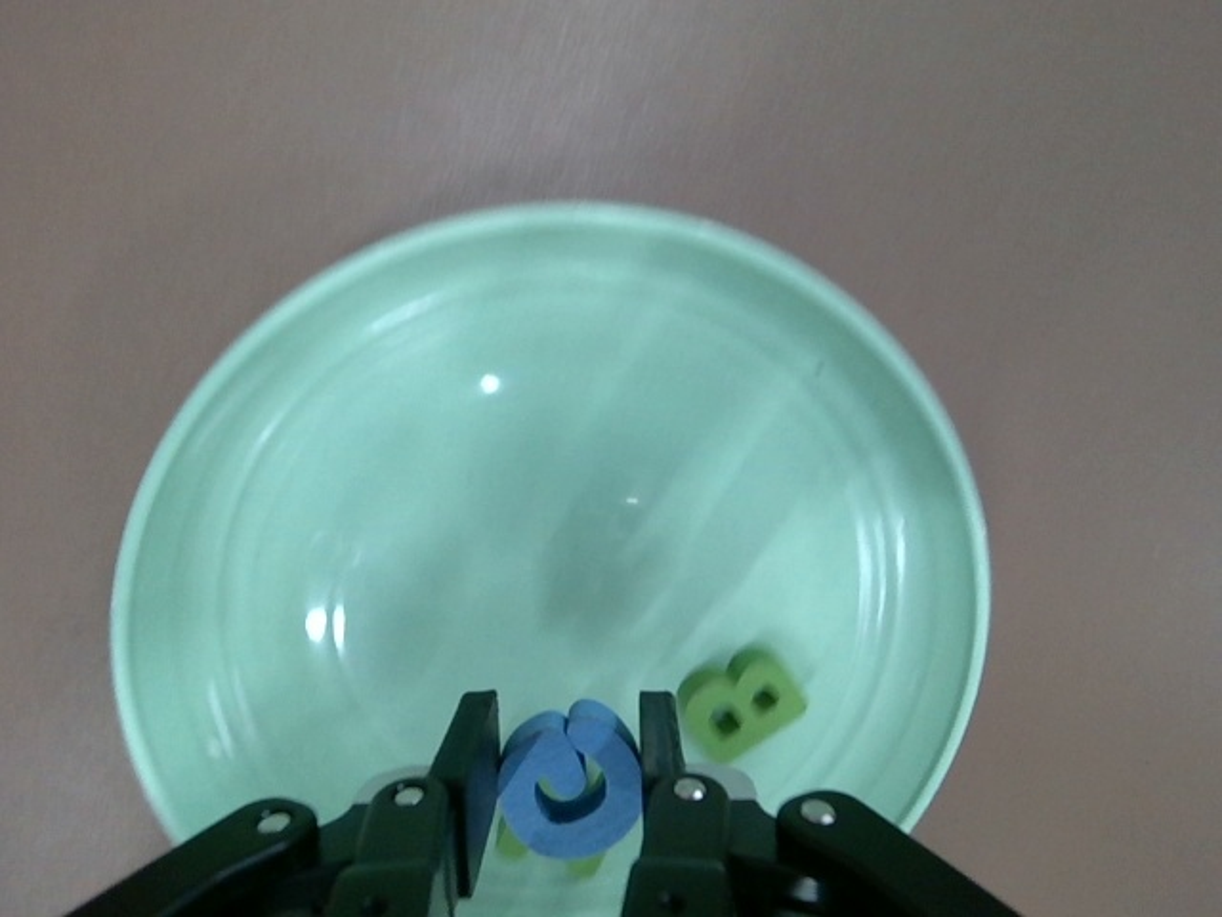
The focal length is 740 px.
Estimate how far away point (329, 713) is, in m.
0.186
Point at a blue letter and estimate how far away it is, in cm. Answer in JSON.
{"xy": [568, 780], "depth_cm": 14.3}
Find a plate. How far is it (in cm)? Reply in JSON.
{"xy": [480, 497], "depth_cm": 18.1}
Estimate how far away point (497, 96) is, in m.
0.164
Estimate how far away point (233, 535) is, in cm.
16.7
